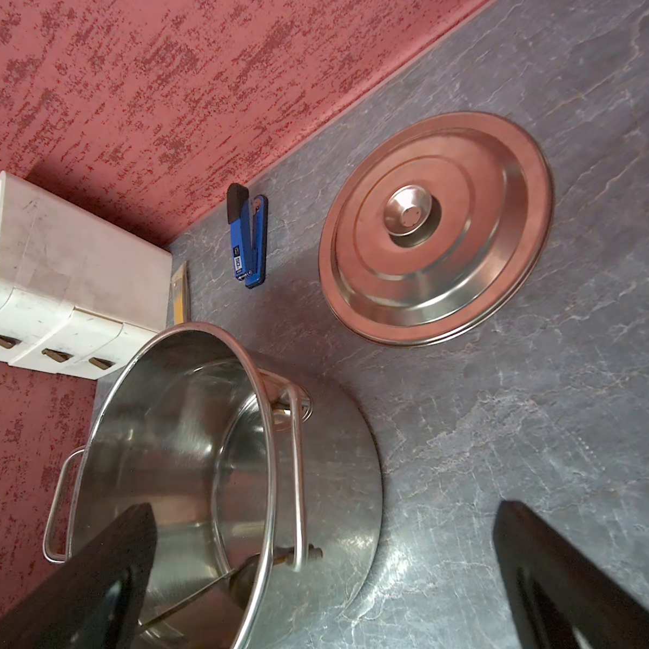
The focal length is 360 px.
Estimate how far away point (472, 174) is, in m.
0.37
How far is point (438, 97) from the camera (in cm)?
44.8
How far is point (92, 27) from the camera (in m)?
0.45
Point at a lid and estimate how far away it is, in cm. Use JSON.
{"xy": [435, 231], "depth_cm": 37.8}
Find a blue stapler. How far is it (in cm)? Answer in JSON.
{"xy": [247, 212], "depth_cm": 56.3}
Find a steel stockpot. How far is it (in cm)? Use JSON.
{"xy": [230, 440], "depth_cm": 47.6}
